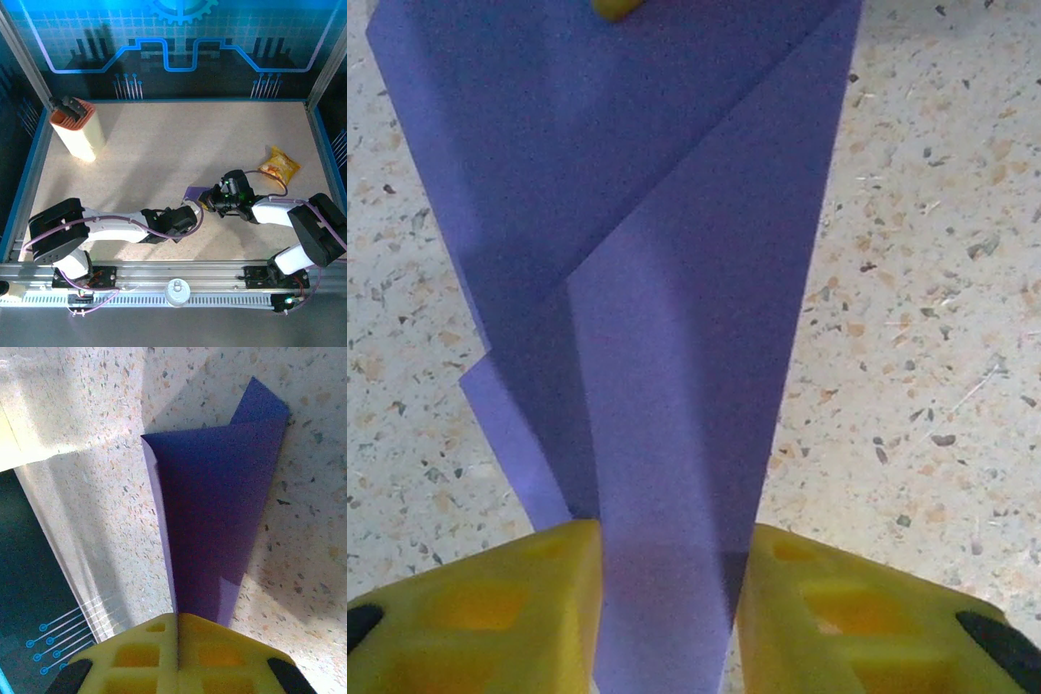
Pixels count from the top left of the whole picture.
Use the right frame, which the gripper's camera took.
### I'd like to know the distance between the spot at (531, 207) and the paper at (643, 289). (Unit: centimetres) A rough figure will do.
My estimate is 4 cm.

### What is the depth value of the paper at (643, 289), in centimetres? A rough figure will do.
The depth is 10 cm.

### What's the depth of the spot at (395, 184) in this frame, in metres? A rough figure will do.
Somewhere near 0.13 m.

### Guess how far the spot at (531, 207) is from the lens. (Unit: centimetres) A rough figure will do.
Its depth is about 12 cm.

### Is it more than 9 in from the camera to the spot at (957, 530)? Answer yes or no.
No

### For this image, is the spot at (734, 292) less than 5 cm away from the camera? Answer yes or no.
No

